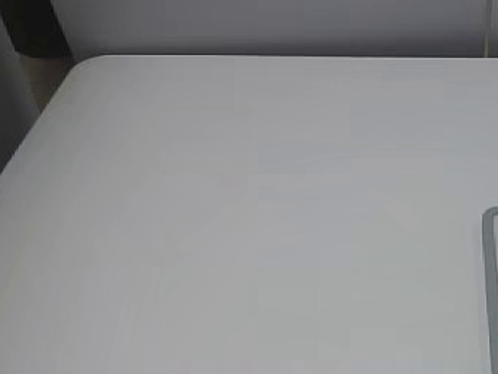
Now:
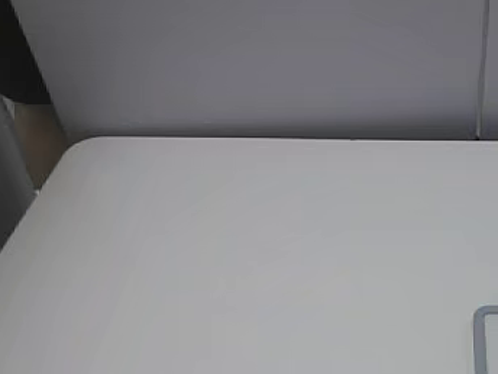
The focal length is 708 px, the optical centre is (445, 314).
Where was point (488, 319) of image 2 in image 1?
[497, 219]
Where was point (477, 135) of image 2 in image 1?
[485, 53]
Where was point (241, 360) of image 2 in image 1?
[251, 257]
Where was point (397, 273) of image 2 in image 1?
[406, 179]
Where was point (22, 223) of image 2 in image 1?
[31, 135]
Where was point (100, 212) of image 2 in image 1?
[108, 124]
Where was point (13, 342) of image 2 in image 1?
[25, 241]
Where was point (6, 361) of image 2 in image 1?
[18, 257]
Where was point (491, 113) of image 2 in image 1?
out of view
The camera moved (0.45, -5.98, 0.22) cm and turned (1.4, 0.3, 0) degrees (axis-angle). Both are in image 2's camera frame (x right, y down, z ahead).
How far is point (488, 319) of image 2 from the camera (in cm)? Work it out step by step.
In image 1: (497, 219)
Lens distortion: small
Corrected for the turn = (497, 219) rotated by (-1.4, -0.3, 0) degrees = (493, 237)
Disparity in y = 237 - 319 = -82 px
Pixels from centre = 237 - 314 = -77 px
Depth = (focal length * move down - pixels from centre * move ahead) / disparity = (708 * (-5.98) - (-77) * 0.22) / (-82) = (-4233.84 - (-16.94)) / (-82) = -4216.9 / (-82) = 51.4 cm
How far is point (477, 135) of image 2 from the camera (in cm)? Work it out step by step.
In image 1: (485, 53)
Lens distortion: small
Corrected for the turn = (485, 53) rotated by (-1.4, -0.3, 0) degrees = (481, 73)
Disparity in y = 73 - 135 = -62 px
Pixels from centre = 73 - 314 = -241 px
Depth = (focal length * move down - pixels from centre * move ahead) / disparity = (708 * (-5.98) - (-241) * 0.22) / (-62) = (-4233.84 - (-53.02)) / (-62) = -4180.82 / (-62) = 67.4 cm
